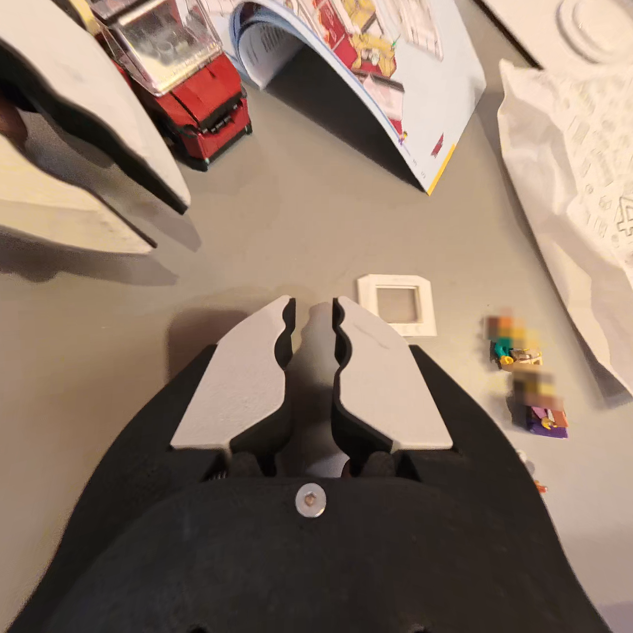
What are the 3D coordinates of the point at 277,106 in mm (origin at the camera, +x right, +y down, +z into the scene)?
(-27, -147, 186)

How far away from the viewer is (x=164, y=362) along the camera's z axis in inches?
5.62

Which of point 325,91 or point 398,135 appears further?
point 325,91

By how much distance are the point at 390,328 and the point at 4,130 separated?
0.180 m

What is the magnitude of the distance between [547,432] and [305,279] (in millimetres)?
163

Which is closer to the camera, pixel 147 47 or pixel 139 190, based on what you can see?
pixel 147 47

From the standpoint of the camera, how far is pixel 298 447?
0.144m

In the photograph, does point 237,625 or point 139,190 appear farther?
point 139,190

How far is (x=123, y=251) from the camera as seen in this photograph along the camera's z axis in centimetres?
9.2

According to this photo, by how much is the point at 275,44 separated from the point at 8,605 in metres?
0.338

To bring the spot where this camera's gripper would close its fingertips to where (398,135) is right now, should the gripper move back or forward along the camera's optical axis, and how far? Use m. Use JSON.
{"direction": "forward", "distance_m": 0.025}

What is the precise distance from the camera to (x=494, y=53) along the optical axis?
230 millimetres

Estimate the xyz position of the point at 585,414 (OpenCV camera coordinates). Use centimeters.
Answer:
(17.6, 6.4, 17.4)

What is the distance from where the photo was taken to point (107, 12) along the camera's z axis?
0.359ft

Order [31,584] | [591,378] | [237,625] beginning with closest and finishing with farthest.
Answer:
[237,625], [31,584], [591,378]

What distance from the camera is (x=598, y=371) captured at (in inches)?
7.15

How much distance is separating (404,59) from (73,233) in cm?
20.9

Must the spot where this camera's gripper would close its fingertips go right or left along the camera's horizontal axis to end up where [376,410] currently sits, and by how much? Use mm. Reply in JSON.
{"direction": "right", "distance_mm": 17}

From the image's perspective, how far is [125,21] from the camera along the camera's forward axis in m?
0.114

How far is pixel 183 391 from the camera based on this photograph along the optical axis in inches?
3.02

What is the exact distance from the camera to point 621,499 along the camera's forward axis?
0.541 feet

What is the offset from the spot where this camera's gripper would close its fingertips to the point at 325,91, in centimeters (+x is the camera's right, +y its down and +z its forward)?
(0.7, -15.6, 5.0)

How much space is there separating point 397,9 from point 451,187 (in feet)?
0.371

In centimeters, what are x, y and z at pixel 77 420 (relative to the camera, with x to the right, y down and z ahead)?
(-11.8, 5.2, 13.1)

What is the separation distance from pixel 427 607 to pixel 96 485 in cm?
6.5

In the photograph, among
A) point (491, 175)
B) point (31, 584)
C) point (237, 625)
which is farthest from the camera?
point (491, 175)

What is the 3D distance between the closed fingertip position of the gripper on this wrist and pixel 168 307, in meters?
0.082
